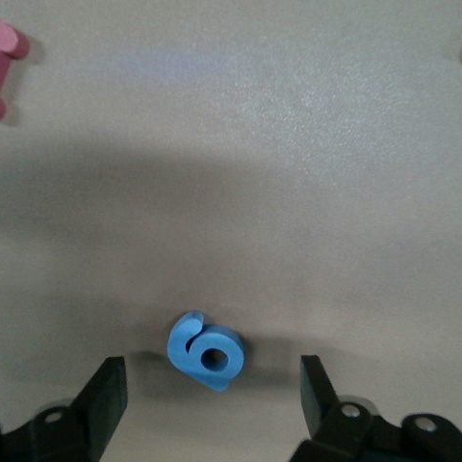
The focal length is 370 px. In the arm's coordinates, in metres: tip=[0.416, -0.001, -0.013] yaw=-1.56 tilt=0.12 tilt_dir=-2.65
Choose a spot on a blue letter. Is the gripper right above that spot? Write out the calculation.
Blue letter: at (208, 353)
Where the gripper would land: (213, 368)
Error right in the picture: about -0.002 m
Error up in the picture: about 0.012 m
Picture right, in the arm's axes = (cos(yaw), sin(yaw)) = (cos(-1.56), sin(-1.56)) = (0.011, -1.000)
Picture up, in the arm's axes = (-sin(yaw), cos(yaw)) = (1.000, 0.011)
Move = error right * picture right + error up * picture up = -0.002 * (0.011, -1.000) + 0.012 * (1.000, 0.011) = (0.012, 0.002) m
New position = tip + move = (0.416, -0.001) + (0.012, 0.002) = (0.428, 0.001) m
Length of the move = sqrt(0.012^2 + 0.002^2) = 0.012 m
Lined up (within 0.02 m)? 0.012 < 0.02, so yes
